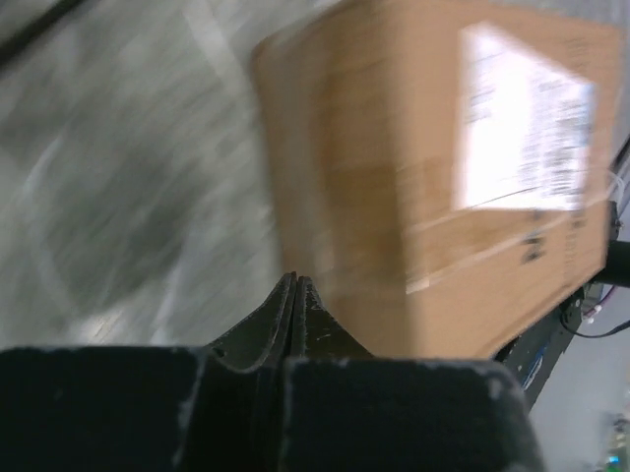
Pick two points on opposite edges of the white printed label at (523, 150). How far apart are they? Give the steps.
Physical size: about 7.7 cm
Edges: (520, 209), (529, 48)
Size in the image = sqrt((529 - 520)^2 + (209 - 48)^2) = 161 px
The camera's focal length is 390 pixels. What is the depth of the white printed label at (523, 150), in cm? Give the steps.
Distance = focal length * physical size / size in the image = 390 * 7.7 / 161 = 18.7 cm
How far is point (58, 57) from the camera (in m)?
0.155
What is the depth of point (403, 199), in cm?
14.3
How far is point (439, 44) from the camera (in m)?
0.144
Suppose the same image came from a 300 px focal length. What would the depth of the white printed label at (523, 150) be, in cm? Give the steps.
Distance = focal length * physical size / size in the image = 300 * 7.7 / 161 = 14.3 cm
